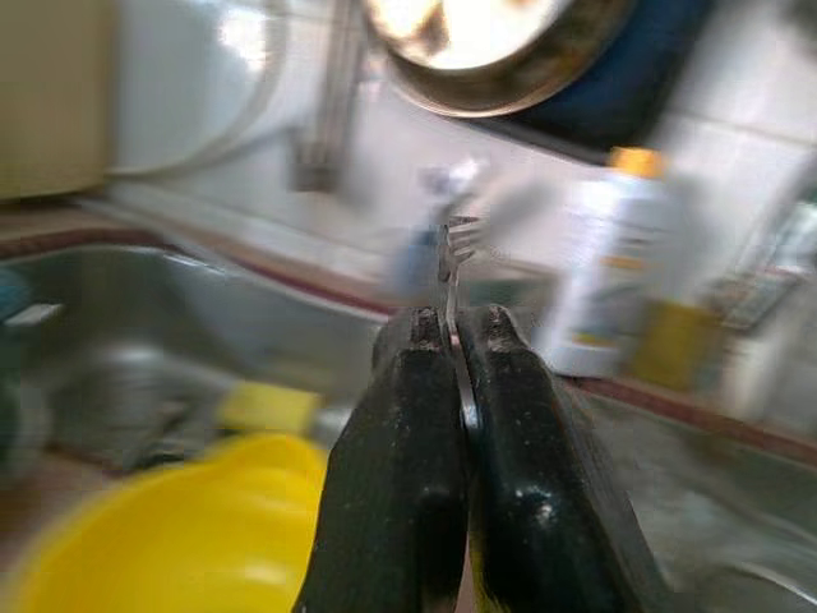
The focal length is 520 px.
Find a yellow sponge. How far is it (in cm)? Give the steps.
Pixel: (253, 405)
Opposite edges: (223, 404), (315, 410)
Span in pixels = sqrt((315 - 223)**2 + (410 - 404)**2) = 92 px
Physical span ~ 10.0 cm
Distance = focal length * physical span / span in pixels = 520 * 10.0 / 92 = 56.5 cm
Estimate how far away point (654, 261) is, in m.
0.486
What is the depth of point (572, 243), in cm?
50.4
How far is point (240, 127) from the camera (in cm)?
61.6
